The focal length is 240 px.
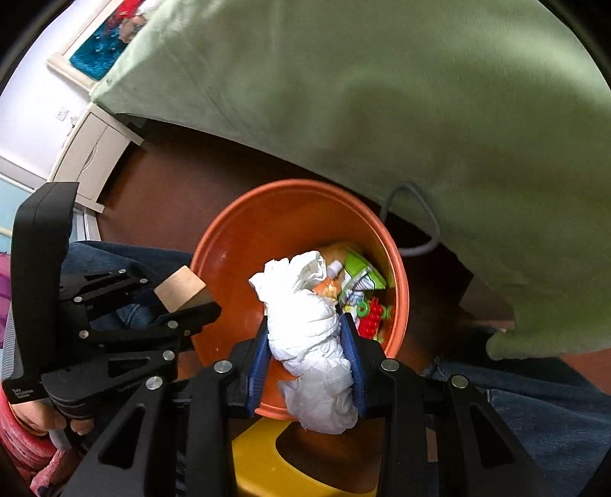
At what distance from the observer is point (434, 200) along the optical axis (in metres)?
0.15

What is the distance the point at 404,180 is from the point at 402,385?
0.15 metres

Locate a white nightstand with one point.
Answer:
(96, 145)

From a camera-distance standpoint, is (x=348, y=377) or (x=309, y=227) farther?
(x=309, y=227)

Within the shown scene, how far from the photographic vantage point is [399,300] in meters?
0.17

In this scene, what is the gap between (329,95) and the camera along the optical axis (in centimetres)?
12.2

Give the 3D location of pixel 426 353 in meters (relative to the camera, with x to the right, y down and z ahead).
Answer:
(0.219, 0.163, 0.372)

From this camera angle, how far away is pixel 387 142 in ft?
0.43

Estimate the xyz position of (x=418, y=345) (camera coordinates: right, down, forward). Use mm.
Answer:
(204, 148, 383)

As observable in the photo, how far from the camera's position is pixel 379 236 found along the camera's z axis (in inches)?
7.69

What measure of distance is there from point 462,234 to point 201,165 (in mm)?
880

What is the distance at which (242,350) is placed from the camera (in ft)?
0.29

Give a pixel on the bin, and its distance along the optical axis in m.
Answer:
[237,245], 0.298 m

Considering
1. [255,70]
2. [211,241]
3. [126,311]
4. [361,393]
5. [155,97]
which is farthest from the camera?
[155,97]

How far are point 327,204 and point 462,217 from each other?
0.460 ft

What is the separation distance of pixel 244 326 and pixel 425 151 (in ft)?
1.04

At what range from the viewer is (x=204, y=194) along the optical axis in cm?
72.4

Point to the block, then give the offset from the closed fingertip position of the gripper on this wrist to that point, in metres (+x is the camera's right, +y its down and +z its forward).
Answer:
[180,287], offset (-0.094, -0.021, 0.023)

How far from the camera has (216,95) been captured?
0.20m
